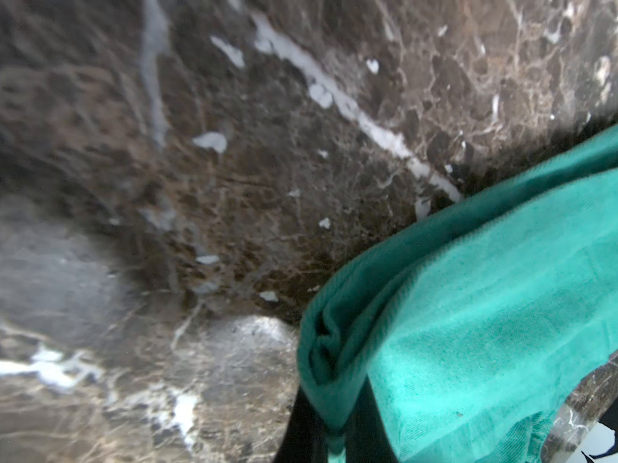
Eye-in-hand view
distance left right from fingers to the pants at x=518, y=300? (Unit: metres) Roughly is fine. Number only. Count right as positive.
0.10
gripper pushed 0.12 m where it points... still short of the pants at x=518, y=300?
no
